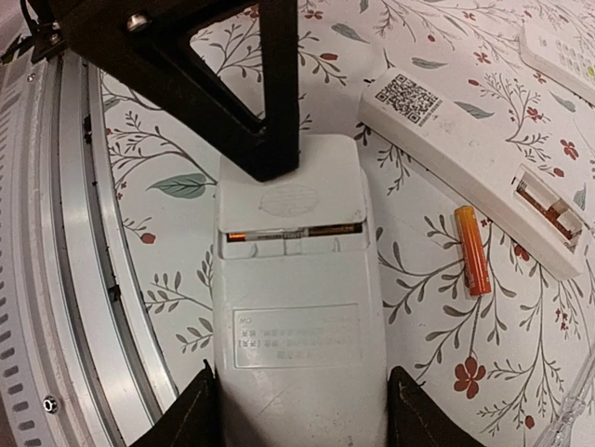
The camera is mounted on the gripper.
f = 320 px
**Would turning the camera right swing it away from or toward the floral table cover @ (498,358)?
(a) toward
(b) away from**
(a)

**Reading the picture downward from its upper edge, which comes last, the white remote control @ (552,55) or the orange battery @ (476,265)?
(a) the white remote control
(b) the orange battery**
(b)

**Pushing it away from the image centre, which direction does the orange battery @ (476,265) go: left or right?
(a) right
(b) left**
(a)

